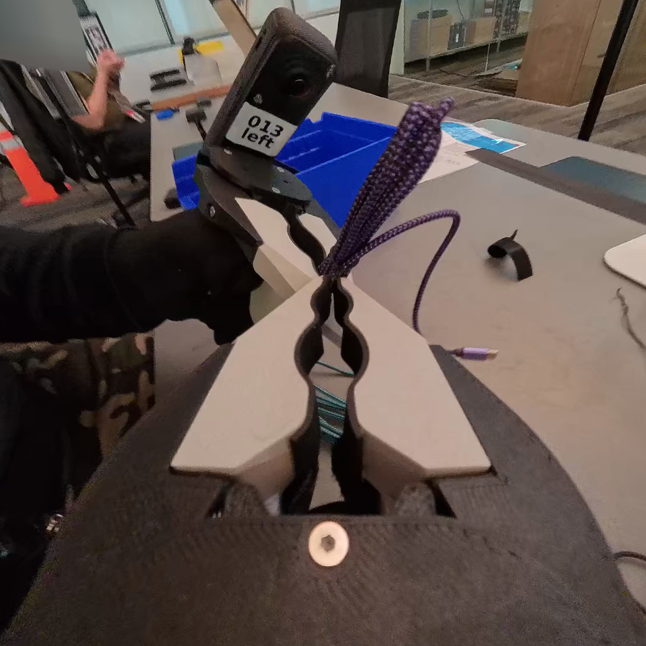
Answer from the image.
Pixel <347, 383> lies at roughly 0.30 meters from the camera.
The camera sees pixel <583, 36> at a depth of 2.32 meters.
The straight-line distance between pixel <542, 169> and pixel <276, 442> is 0.64 meters.
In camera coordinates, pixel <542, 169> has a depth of 0.52 meters.
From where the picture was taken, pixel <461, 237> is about 0.42 meters away.
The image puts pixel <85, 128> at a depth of 1.59 meters.
